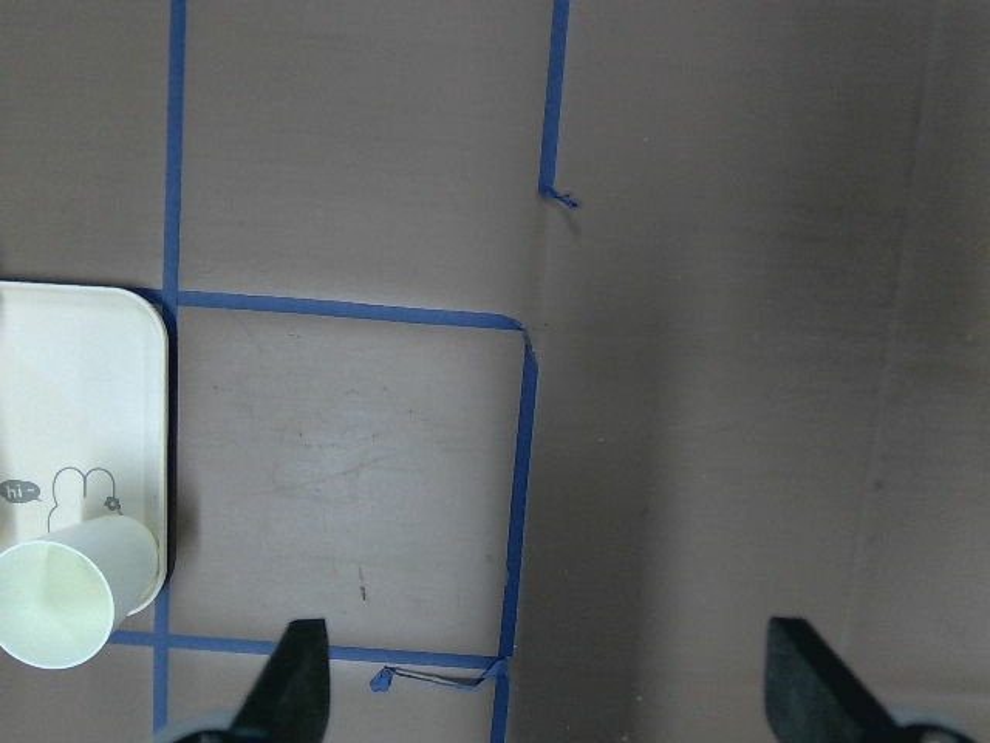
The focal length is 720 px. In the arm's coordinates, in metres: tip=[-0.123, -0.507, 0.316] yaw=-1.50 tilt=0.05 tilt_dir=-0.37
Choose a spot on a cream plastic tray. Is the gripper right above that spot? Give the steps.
Cream plastic tray: pixel (84, 349)
Going straight down, the gripper lands at: (512, 425)
Gap right in the picture ~ -0.283 m
Gap up in the picture ~ 0.058 m
Picture right, in the arm's axes = (cos(yaw), sin(yaw)) = (cos(-1.50), sin(-1.50)) = (0.071, -0.997)
Picture up, in the arm's axes = (-sin(yaw), cos(yaw)) = (0.997, 0.071)
Move = gap right * picture right + gap up * picture up = -0.283 * (0.071, -0.997) + 0.058 * (0.997, 0.071) = (0.038, 0.286) m
Target = tip + move = (-0.123, -0.507) + (0.038, 0.286) = (-0.085, -0.221) m
Distance to move = sqrt(0.038**2 + 0.286**2) = 0.289 m
Lined up (within 0.02 m)? 0.289 >= 0.02, so no
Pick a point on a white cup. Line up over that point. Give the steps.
White cup: pixel (78, 579)
Going straight down, the gripper lands at: (512, 425)
Gap right in the picture ~ -0.295 m
Gap up in the picture ~ -0.097 m
Picture right, in the arm's axes = (cos(yaw), sin(yaw)) = (cos(-1.50), sin(-1.50)) = (0.071, -0.997)
Picture up, in the arm's axes = (-sin(yaw), cos(yaw)) = (0.997, 0.071)
Move = gap right * picture right + gap up * picture up = -0.295 * (0.071, -0.997) + (-0.097) * (0.997, 0.071) = (-0.118, 0.287) m
Target = tip + move = (-0.123, -0.507) + (-0.118, 0.287) = (-0.241, -0.220) m
Distance to move = sqrt((-0.118)**2 + 0.287**2) = 0.310 m
Lined up already (within 0.02 m)? 0.310 >= 0.02, so no
